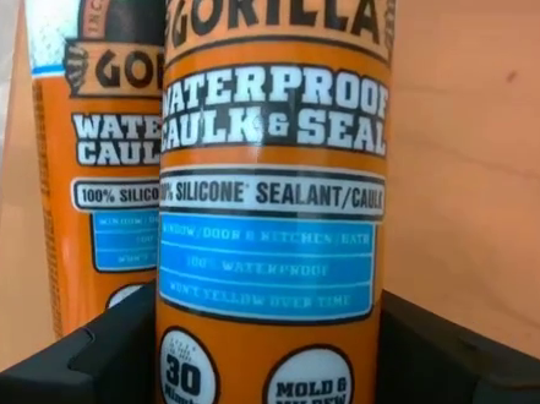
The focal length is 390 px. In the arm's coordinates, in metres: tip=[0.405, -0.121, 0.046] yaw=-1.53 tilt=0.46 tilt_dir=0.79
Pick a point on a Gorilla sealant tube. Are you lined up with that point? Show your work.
Gorilla sealant tube: pixel (270, 209)
Spot straight below the gripper: (256, 284)
Gap right in the image: about 0.011 m
Gap up in the image: about 0.022 m
Image right, in the arm's axes = (cos(yaw), sin(yaw)) = (cos(-1.53), sin(-1.53)) = (0.041, -0.999)
Image up, in the arm's axes = (-sin(yaw), cos(yaw)) = (0.999, 0.041)
Move = gap right * image right + gap up * image up = 0.011 * (0.041, -0.999) + 0.022 * (0.999, 0.041) = (0.022, -0.010) m
Target = tip + move = (0.405, -0.121) + (0.022, -0.010) = (0.427, -0.131) m
Length of the move = sqrt(0.022^2 + (-0.010)^2) = 0.024 m
Lined up (within 0.02 m)? 0.024 >= 0.02, so no
